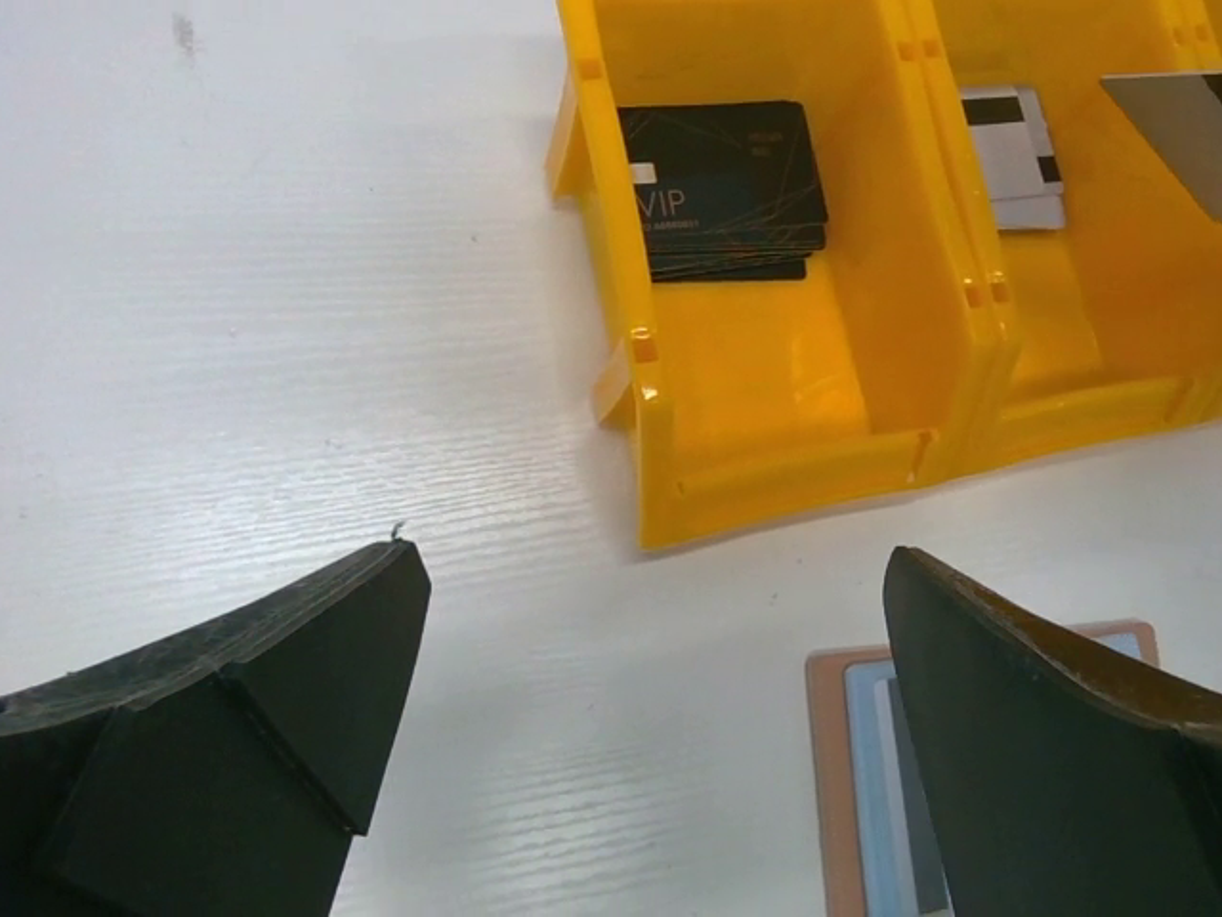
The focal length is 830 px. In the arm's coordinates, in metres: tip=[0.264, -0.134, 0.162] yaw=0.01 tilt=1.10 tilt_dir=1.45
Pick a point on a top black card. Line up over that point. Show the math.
Top black card: pixel (724, 170)
Where the gripper would land: (568, 594)
Gap right in the picture ≈ 0.055 m
Gap up in the picture ≈ 0.165 m
Picture right, in the arm's axes = (cos(yaw), sin(yaw)) = (cos(0.01), sin(0.01)) = (1.000, 0.010)
Picture up, in the arm's axes = (-sin(yaw), cos(yaw)) = (-0.010, 1.000)
Move = gap right × picture right + gap up × picture up = 0.055 × (1.000, 0.010) + 0.165 × (-0.010, 1.000) = (0.053, 0.166) m
Goal = tip + move = (0.264, -0.134) + (0.053, 0.166) = (0.317, 0.032) m
Length of the move = √(0.053² + 0.166²) = 0.174 m
Already lined up (within 0.02 m)? 0.174 ≥ 0.02, so no
